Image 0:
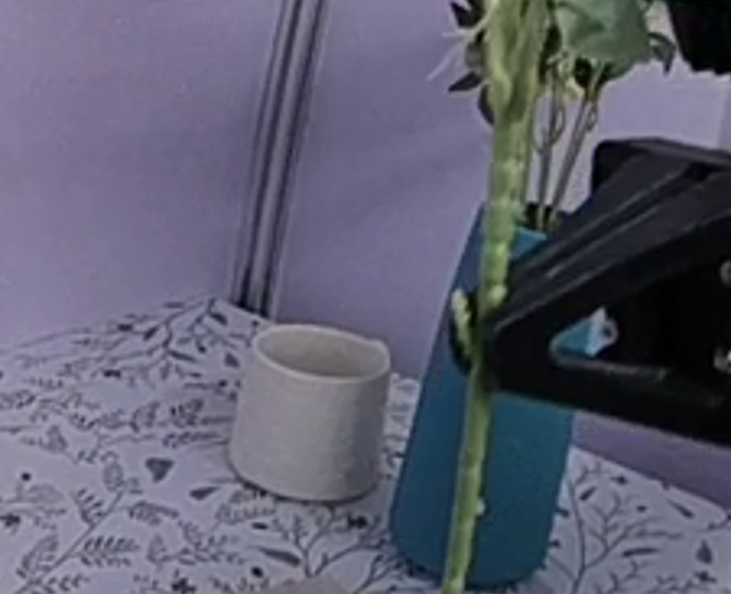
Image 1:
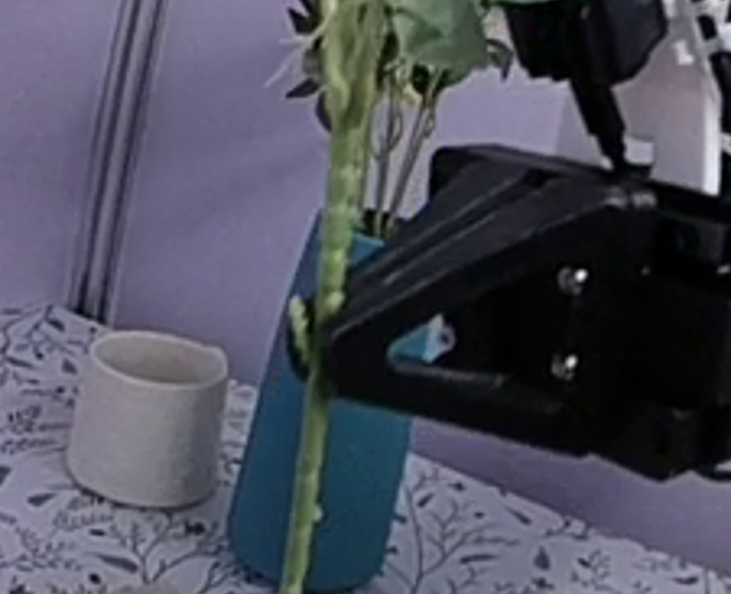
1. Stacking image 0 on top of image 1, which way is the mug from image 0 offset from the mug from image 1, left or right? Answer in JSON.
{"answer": "right"}
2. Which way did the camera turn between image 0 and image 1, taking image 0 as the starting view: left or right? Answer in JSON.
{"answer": "right"}
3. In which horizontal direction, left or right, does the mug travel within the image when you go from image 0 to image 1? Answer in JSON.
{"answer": "left"}
